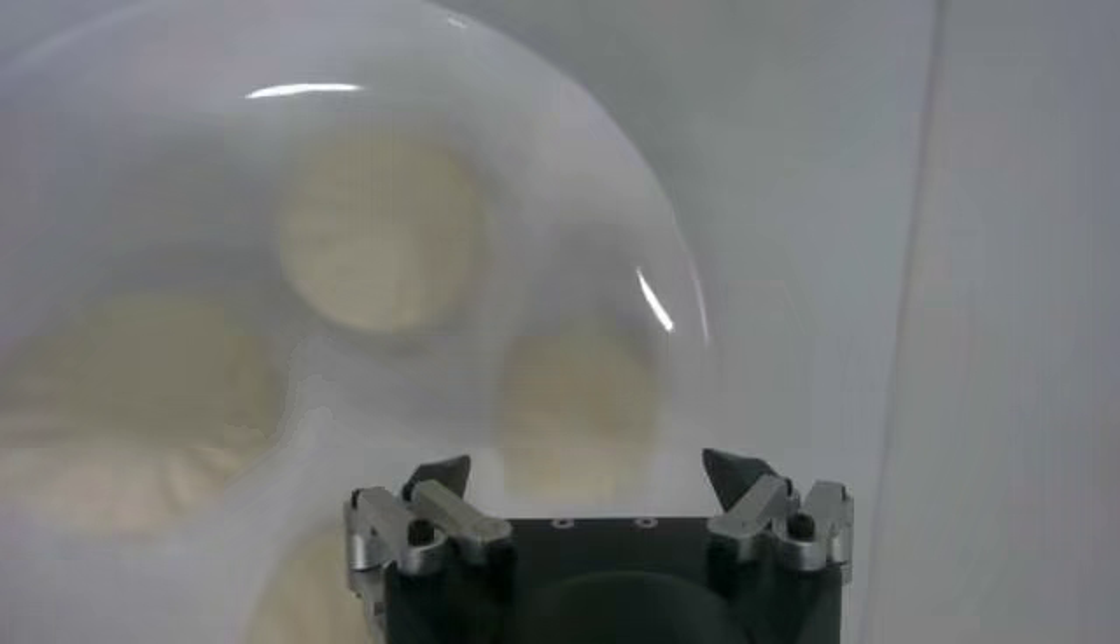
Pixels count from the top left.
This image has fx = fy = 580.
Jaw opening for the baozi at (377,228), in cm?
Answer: 8.2 cm.
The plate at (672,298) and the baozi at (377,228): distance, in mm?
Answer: 140 mm.
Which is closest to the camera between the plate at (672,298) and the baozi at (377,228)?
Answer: The baozi.
